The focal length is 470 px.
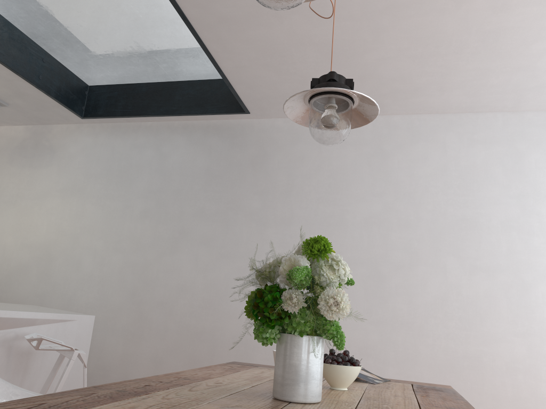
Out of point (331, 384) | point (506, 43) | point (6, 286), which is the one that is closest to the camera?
point (331, 384)

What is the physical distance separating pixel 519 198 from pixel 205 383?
262 cm

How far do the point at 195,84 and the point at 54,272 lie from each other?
1.94 metres

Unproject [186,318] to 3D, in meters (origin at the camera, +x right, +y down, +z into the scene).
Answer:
(-0.64, 0.85, 3.53)

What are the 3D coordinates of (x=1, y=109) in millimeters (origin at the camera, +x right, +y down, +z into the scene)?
(-2343, -816, 4078)

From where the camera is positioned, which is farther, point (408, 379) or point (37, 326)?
point (408, 379)

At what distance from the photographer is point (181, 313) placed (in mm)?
3549

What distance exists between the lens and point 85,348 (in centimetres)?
307

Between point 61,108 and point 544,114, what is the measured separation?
3.72 meters

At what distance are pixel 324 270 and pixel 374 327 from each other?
2.14 meters

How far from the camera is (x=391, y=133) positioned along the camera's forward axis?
351cm

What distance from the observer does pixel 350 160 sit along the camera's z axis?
3.53 m

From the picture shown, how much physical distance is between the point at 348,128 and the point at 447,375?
2.02 meters

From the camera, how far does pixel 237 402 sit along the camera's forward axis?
44.9 inches

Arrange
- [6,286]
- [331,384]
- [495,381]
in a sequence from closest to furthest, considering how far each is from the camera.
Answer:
1. [331,384]
2. [495,381]
3. [6,286]

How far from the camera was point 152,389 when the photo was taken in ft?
4.04

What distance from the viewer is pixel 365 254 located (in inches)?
131

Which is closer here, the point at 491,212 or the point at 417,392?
the point at 417,392

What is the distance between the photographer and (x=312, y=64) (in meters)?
2.95

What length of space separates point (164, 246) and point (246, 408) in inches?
109

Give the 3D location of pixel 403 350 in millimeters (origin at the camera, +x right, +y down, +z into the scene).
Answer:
(857, 958, 3108)

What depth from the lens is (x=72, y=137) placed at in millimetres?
4220

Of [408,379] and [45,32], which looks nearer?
[408,379]
